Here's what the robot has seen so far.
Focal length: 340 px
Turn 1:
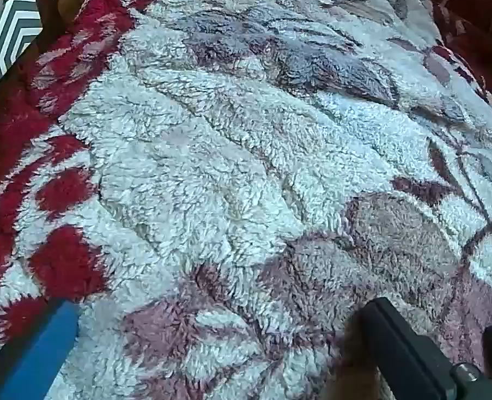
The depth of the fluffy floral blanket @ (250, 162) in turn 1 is 14 centimeters.
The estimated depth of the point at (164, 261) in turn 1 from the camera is 11 centimeters.
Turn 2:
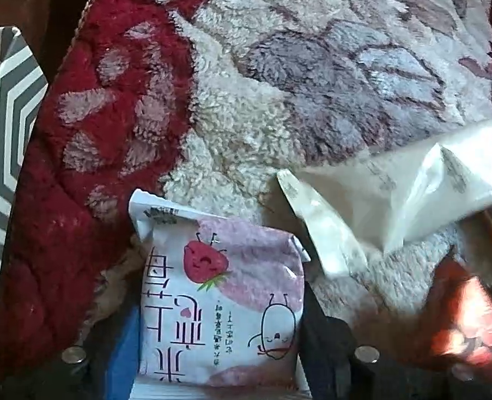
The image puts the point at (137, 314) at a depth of 10 centimeters.
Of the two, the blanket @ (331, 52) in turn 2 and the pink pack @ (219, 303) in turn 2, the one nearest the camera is the pink pack.
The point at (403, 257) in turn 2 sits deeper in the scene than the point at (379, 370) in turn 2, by 7 centimeters.
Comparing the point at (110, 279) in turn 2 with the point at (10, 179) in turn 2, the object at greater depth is the point at (110, 279) in turn 2.
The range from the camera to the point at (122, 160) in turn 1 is 13 centimeters.
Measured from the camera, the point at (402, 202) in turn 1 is 14 centimeters away.
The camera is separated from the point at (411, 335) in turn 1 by 8 centimeters.
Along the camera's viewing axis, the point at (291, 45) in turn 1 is 18 centimeters out.
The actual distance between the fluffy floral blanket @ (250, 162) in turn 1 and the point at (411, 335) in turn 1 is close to 9 centimeters.
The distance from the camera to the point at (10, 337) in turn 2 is 11 centimeters.
